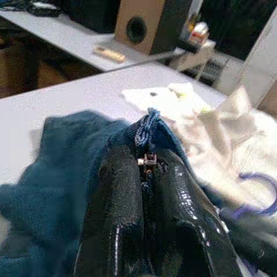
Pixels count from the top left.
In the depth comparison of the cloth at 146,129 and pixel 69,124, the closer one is the cloth at 146,129.
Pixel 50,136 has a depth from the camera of 37 cm.
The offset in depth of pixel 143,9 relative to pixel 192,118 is 37 cm.
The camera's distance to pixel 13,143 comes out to 40 cm.
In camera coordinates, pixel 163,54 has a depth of 106 cm.
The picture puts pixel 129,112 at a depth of 61 cm.
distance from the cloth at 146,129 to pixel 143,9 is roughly 99 cm
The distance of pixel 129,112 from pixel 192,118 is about 16 cm.
